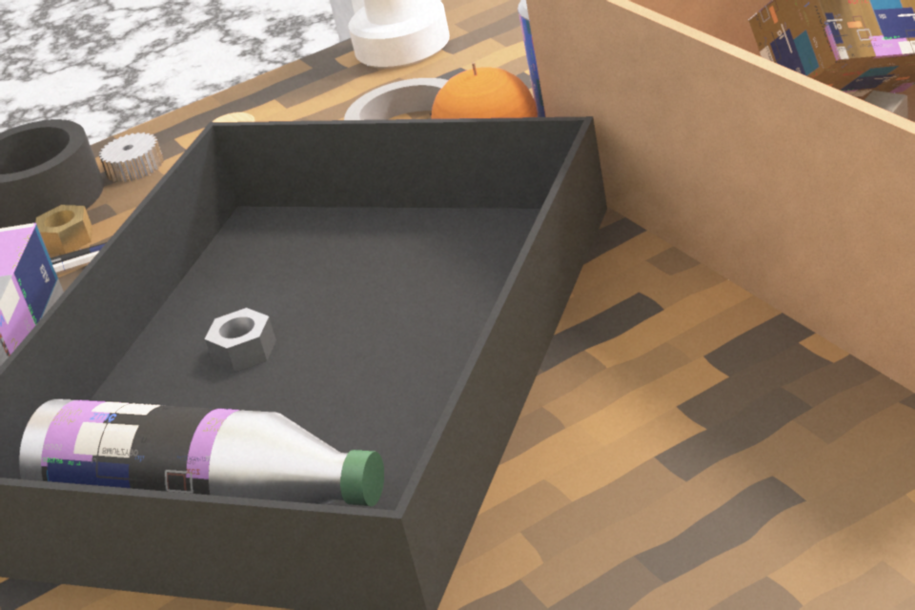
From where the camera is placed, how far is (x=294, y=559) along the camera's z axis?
2.598ft

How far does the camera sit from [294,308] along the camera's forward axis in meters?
1.054

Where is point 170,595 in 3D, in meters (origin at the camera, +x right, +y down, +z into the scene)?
(-0.159, 0.160, 0.843)

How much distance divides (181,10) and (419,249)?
2669 mm

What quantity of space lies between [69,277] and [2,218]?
10.9cm

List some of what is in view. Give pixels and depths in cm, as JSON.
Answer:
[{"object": "nut", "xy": [65, 229], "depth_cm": 117.4}]

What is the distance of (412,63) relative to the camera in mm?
1345

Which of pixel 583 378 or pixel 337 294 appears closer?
pixel 583 378

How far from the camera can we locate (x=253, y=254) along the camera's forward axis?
1124 millimetres

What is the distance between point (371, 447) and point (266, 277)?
22.6 cm

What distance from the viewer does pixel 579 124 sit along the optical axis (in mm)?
1050

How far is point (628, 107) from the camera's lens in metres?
1.006

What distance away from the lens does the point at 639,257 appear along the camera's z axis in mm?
1031

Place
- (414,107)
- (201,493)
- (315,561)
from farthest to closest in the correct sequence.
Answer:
(414,107)
(201,493)
(315,561)

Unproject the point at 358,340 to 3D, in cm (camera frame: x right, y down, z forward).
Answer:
(-6.5, 2.4, 100.7)

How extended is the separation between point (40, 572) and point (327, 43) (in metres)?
2.517

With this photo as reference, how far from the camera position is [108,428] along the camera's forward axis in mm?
867

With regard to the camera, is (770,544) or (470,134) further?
(470,134)
